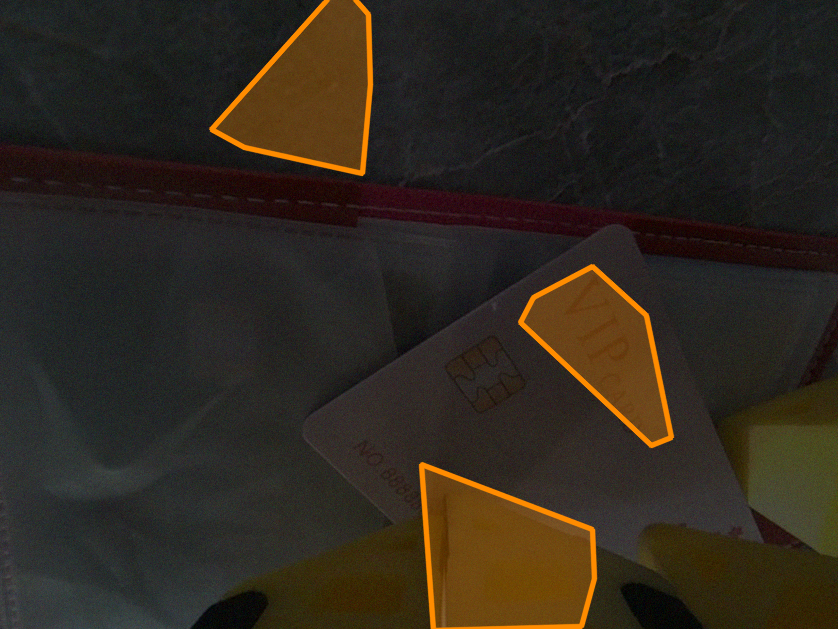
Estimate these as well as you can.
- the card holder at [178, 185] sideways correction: left 0.033 m
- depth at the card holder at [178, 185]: 0.067 m
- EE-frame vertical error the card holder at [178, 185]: up 0.057 m
